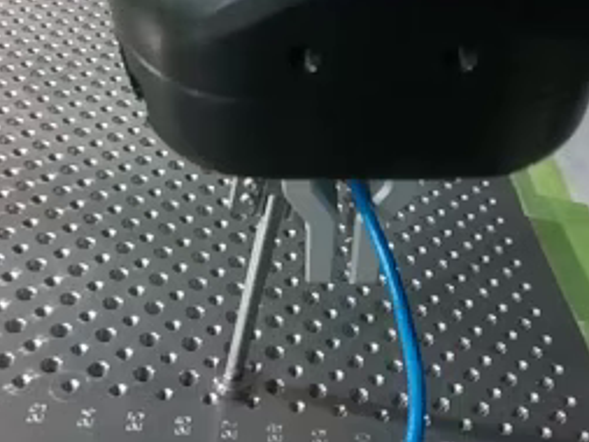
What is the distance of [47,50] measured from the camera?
0.51 m

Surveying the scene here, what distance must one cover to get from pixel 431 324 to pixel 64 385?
0.617ft

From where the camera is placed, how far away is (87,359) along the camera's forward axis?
12.41 inches

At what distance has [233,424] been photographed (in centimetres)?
30.5

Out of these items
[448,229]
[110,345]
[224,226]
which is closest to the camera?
[110,345]

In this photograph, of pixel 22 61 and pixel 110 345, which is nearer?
pixel 110 345

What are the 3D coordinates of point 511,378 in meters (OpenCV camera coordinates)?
(0.110, 0.080, 0.361)

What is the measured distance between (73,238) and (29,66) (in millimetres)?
180

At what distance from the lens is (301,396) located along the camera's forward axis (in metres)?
0.32

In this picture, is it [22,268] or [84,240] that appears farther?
[84,240]

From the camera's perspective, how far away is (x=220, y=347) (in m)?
0.34

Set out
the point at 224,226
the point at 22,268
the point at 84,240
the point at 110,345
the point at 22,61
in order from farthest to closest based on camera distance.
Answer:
the point at 22,61
the point at 224,226
the point at 84,240
the point at 22,268
the point at 110,345

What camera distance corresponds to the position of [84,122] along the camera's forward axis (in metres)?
0.45

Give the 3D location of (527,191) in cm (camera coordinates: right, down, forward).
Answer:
(16.2, -2.0, 49.5)

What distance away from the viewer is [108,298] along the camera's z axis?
0.34 metres

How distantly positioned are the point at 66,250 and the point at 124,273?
0.03 m

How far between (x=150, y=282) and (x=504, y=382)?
18.5 centimetres

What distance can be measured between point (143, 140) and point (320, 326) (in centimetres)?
17.8

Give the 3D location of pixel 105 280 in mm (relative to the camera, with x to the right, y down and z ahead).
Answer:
(-94, 30, 353)

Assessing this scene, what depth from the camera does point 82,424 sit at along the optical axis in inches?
11.45

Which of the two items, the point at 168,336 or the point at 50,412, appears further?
the point at 168,336

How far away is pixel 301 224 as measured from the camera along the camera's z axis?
41.9cm

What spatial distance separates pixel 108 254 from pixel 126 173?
7.0cm
